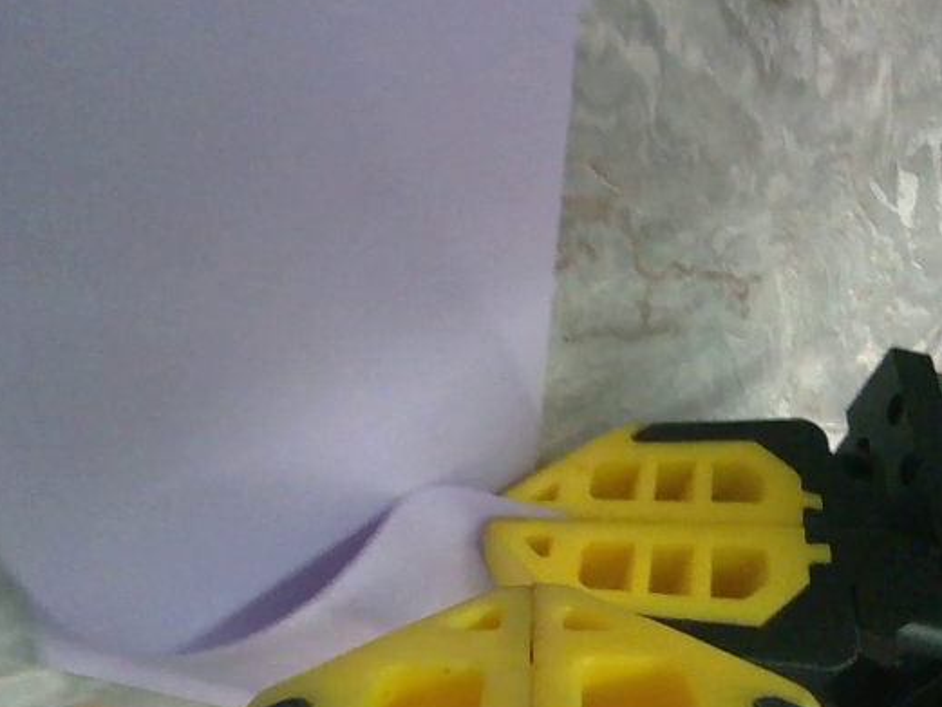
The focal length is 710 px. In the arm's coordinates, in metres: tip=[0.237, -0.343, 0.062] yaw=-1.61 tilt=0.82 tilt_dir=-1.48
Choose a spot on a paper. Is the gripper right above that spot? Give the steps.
Paper: pixel (244, 187)
Where the gripper would land: (332, 498)
Error right in the image ≈ -0.008 m
Error up in the image ≈ 0.054 m
Image right, in the arm's axes = (cos(yaw), sin(yaw)) = (cos(-1.61), sin(-1.61)) = (-0.039, -0.999)
Image up, in the arm's axes = (-sin(yaw), cos(yaw)) = (0.999, -0.039)
Move = error right * image right + error up * image up = -0.008 * (-0.039, -0.999) + 0.054 * (0.999, -0.039) = (0.054, 0.006) m
New position = tip + move = (0.237, -0.343) + (0.054, 0.006) = (0.291, -0.337) m
Distance to move = sqrt(0.054^2 + 0.006^2) = 0.054 m
Lined up (within 0.02 m)? 0.054 >= 0.02, so no
